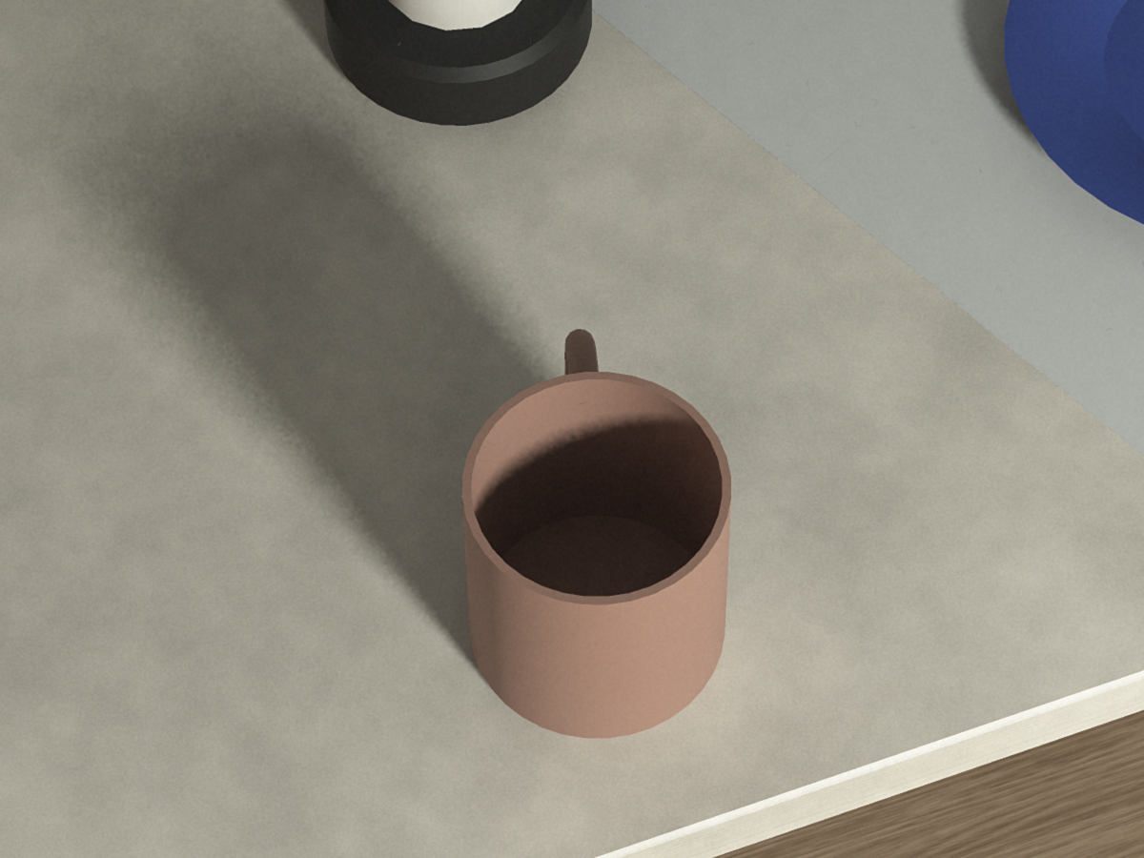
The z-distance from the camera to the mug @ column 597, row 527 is one hundred fifty-four centimetres.
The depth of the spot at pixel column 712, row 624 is one hundred forty-eight centimetres.
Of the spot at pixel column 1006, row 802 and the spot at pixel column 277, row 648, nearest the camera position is the spot at pixel column 277, row 648.
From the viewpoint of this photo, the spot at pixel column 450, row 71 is one hundred sixty centimetres away.
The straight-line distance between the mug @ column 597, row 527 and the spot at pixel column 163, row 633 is fifteen centimetres.
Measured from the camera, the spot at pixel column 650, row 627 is one hundred forty-four centimetres away.
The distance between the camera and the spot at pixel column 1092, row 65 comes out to one hundred sixty-four centimetres.
